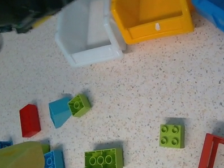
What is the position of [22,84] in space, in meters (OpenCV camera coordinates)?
(-0.219, -0.001, 0.574)

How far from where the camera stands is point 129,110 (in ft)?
1.25

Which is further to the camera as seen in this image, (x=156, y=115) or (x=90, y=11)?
(x=90, y=11)

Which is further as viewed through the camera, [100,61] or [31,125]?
[31,125]

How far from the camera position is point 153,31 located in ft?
1.15

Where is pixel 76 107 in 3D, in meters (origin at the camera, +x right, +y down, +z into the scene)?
(-0.065, 0.043, 0.428)

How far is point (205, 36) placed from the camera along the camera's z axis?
33.3 centimetres

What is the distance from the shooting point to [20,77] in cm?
58.7

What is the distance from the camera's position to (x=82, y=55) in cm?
42.8

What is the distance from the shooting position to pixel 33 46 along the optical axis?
589 millimetres

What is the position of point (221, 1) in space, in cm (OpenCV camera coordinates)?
(16.7, -12.7, 31.5)

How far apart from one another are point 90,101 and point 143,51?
0.464 feet

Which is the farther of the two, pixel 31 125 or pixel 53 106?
pixel 31 125

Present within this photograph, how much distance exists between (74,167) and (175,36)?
29.6 centimetres

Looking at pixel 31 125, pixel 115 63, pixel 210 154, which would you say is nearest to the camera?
pixel 210 154

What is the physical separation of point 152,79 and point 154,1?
15.2 centimetres

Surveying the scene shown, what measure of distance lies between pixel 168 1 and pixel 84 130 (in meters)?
0.29

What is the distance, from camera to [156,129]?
1.139ft

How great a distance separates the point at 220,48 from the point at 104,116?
0.749 ft

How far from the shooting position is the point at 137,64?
1.294 feet

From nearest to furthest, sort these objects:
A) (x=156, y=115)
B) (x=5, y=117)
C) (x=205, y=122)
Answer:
1. (x=205, y=122)
2. (x=156, y=115)
3. (x=5, y=117)

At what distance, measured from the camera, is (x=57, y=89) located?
498 mm

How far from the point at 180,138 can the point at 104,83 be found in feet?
0.59
